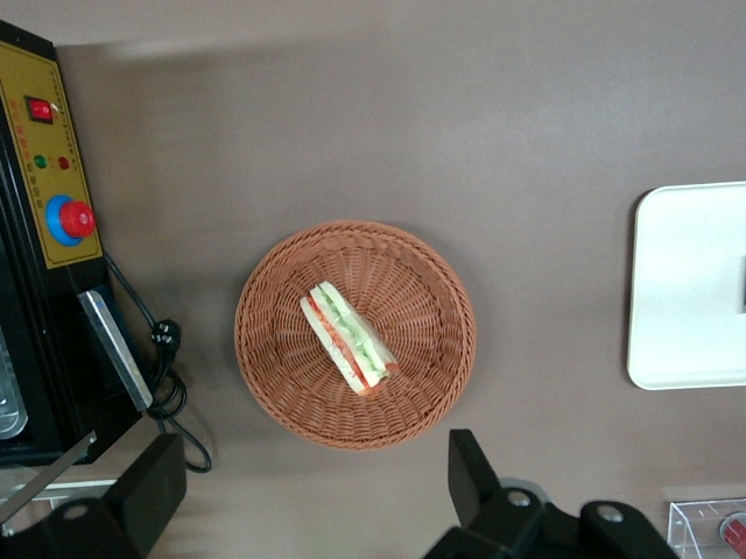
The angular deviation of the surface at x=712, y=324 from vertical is 89°.
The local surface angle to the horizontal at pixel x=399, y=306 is 1°.
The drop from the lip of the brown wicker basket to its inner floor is 1.8 inches.
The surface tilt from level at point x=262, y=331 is 59°.
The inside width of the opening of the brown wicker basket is 10.9 inches.
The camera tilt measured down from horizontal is 78°.
